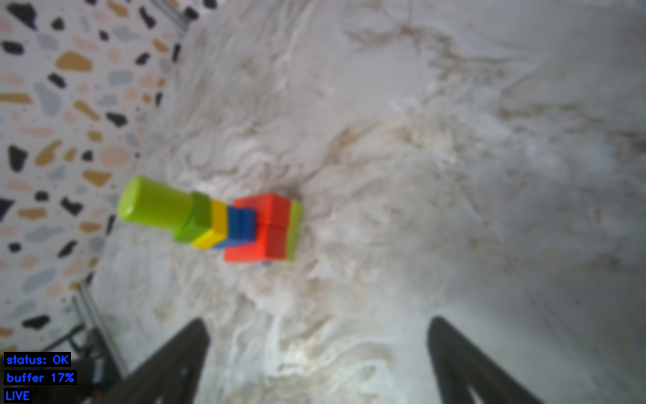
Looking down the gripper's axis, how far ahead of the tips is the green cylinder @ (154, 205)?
approximately 75 mm
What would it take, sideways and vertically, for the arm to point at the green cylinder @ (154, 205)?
left by 109 mm and up by 16 mm
